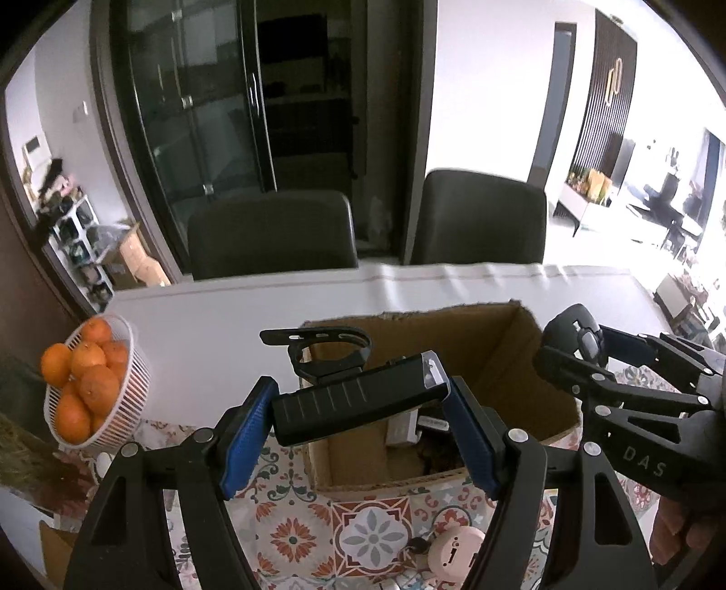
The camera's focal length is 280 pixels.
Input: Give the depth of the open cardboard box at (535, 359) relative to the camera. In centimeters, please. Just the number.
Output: 13.9
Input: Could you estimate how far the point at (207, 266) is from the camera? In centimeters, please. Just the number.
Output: 54.2
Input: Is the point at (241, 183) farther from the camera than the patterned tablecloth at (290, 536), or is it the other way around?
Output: point at (241, 183)
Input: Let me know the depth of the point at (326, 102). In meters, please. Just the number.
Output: 1.225
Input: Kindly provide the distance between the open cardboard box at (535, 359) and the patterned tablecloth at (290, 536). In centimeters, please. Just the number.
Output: 31.3
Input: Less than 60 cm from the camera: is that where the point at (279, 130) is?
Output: No.
